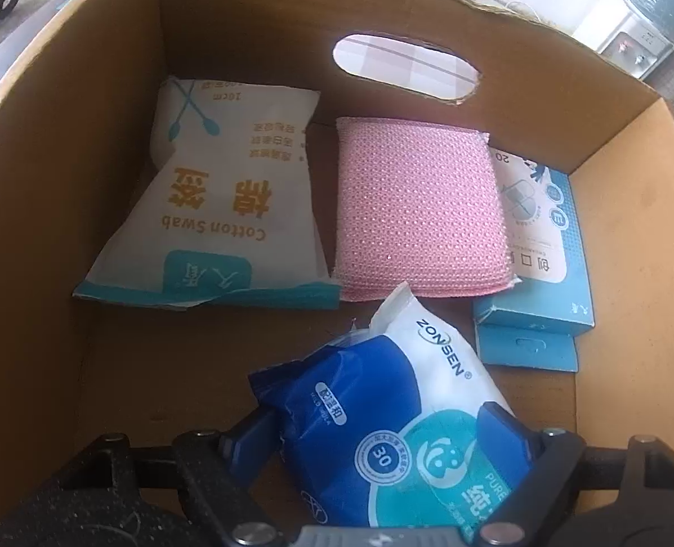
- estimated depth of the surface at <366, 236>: 7 in
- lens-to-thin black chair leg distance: No thin black chair leg visible
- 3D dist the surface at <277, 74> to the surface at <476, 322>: 6 in
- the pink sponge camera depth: 7 in
